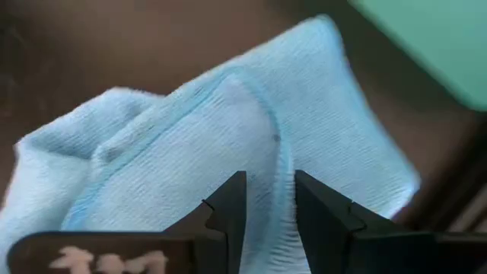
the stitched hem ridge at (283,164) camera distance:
4.5 in
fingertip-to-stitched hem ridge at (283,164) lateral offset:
right: 0.3 in
